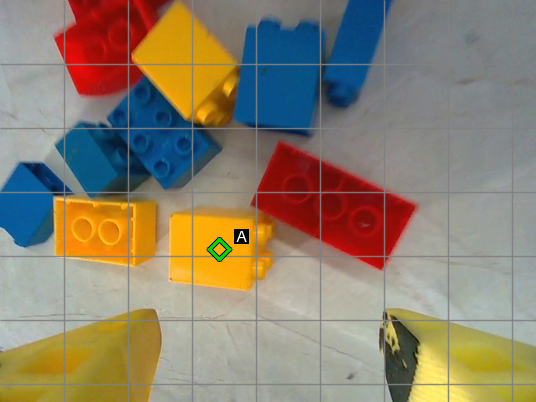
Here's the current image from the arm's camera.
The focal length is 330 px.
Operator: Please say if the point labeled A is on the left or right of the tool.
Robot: My answer: left.
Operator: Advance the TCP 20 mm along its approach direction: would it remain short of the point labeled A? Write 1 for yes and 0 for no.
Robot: 1
